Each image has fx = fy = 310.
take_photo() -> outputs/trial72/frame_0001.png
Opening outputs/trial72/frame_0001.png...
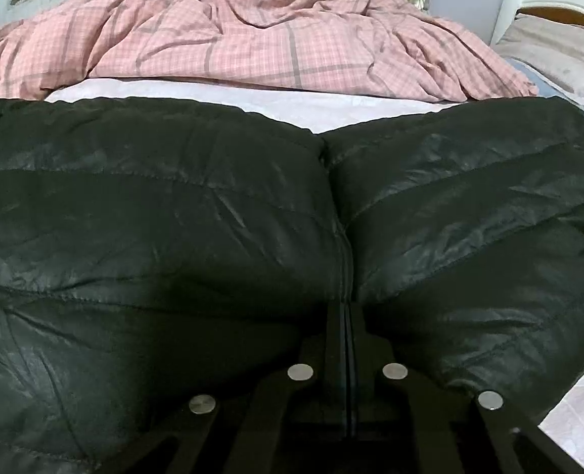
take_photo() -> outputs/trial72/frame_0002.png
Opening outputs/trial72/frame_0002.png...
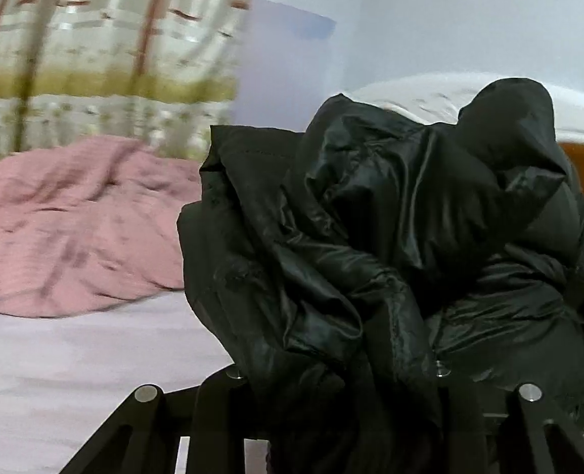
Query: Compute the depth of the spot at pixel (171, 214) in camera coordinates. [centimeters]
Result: 50.7 centimeters
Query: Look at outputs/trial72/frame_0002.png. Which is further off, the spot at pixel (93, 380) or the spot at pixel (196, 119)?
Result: The spot at pixel (196, 119)
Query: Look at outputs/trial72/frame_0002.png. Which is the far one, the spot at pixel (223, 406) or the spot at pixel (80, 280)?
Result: The spot at pixel (80, 280)
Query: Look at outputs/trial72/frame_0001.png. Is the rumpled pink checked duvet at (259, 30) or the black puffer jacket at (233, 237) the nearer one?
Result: The black puffer jacket
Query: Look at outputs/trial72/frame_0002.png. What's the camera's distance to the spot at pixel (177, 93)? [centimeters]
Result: 96.2 centimeters
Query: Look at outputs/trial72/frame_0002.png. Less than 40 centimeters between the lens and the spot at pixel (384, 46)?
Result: Nope
